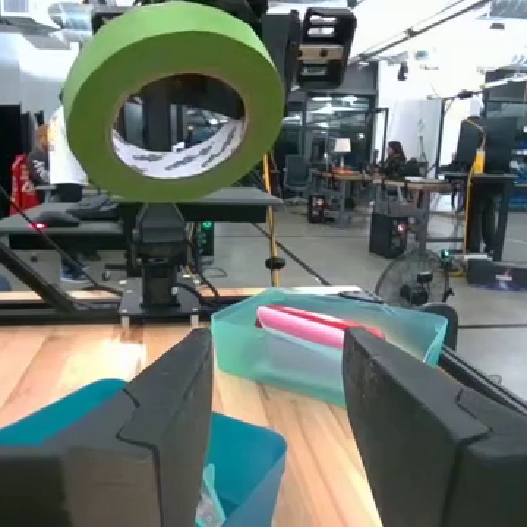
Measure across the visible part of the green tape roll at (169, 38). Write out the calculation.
Physical size ≈ 11.4 cm
Edge pixels: (66, 116), (280, 86)
Size in the image = sqrt((280 - 66)^2 + (116 - 86)^2) = 216 px
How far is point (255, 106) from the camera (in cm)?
26.2
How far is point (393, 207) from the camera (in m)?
4.735
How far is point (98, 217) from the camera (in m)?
1.300
